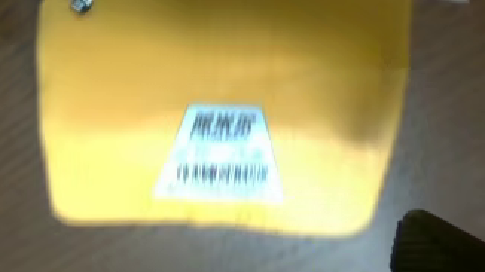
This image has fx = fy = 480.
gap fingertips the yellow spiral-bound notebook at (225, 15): 1.9 inches
